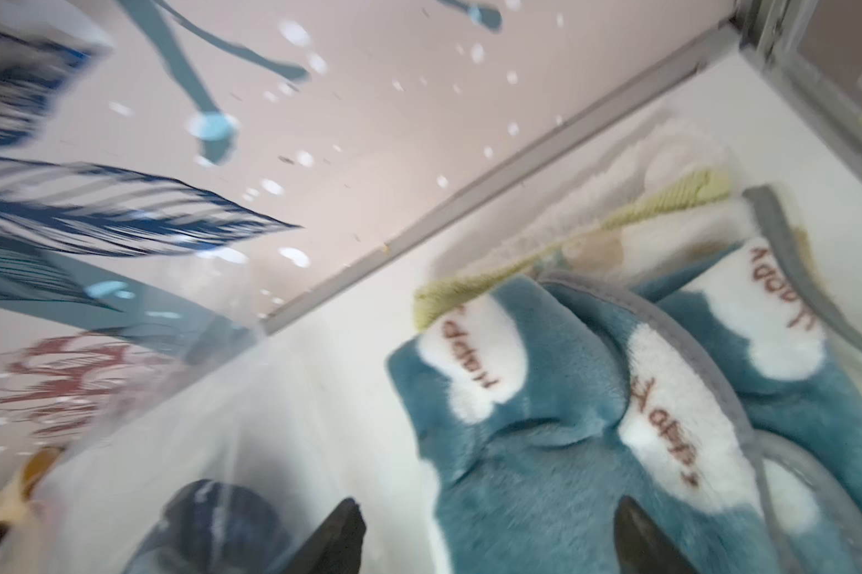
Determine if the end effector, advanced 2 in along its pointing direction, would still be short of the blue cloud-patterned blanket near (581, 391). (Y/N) Y
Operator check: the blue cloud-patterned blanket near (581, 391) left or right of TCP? right
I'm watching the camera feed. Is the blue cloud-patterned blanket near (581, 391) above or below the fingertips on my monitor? above
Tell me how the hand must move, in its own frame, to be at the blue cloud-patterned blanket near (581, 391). 1.7 in to the right; 0.8 in down; 2.9 in forward
